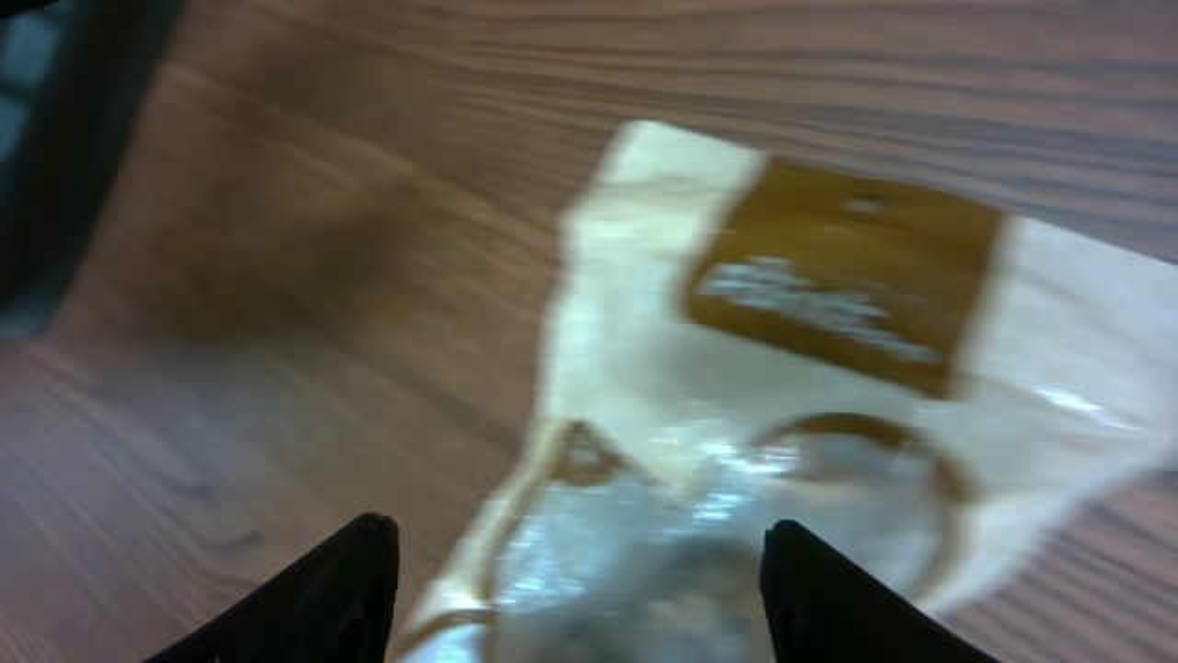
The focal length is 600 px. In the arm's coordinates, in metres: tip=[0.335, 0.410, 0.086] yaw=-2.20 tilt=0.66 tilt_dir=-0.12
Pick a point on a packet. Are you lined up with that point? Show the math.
Packet: pixel (856, 358)
Going straight down, the gripper lands at: (681, 490)
Gap right in the picture ≈ 0.045 m
Gap up in the picture ≈ 0.034 m
Picture right, in the arm's axes = (cos(yaw), sin(yaw)) = (cos(-2.20), sin(-2.20)) = (-0.589, -0.808)
Picture up, in the arm's axes = (-sin(yaw), cos(yaw)) = (0.808, -0.589)
Move = gap right × picture right + gap up × picture up = 0.045 × (-0.589, -0.808) + 0.034 × (0.808, -0.589) = (0.001, -0.056) m
Goal = tip + move = (0.335, 0.410) + (0.001, -0.056) = (0.336, 0.354) m
Length of the move = √(0.001² + (-0.056)²) = 0.056 m
Lined up (within 0.02 m)? 0.056 ≥ 0.02, so no
